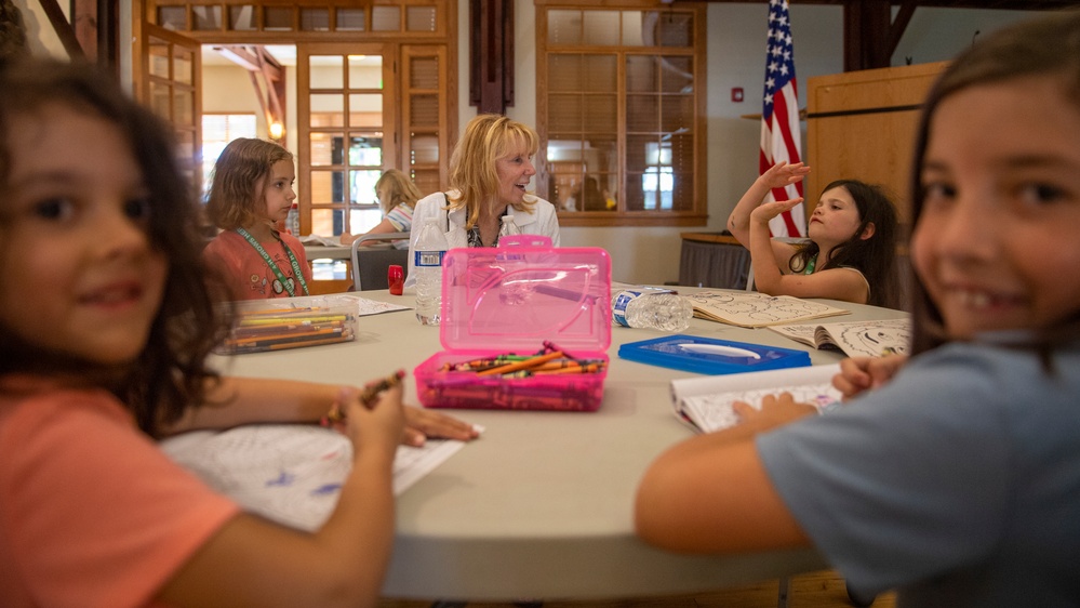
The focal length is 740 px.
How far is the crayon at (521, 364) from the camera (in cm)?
91.1
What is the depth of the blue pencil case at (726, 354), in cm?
114.3
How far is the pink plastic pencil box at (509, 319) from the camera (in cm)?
125.7
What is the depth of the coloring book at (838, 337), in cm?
125.7
